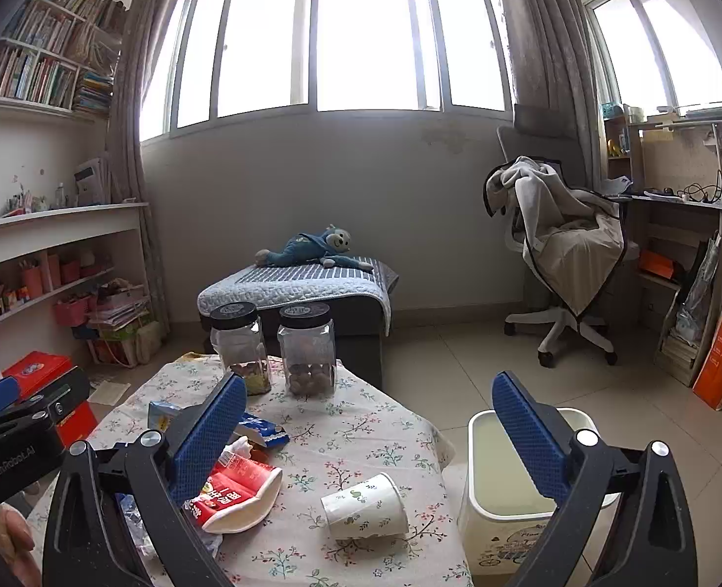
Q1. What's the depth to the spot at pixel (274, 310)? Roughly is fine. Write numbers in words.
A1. Eight hundred three millimetres.

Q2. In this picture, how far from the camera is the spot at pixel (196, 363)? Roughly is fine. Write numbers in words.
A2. Six hundred twenty-four millimetres.

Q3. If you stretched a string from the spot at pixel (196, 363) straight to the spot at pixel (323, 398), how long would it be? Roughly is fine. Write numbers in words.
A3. Three hundred thirty-seven millimetres.

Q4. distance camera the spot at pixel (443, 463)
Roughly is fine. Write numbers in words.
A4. Five hundred eighteen millimetres.

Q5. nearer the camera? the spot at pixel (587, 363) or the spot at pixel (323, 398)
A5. The spot at pixel (323, 398).

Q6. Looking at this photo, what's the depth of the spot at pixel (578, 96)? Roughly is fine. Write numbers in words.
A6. Nine hundred ninety-seven millimetres.

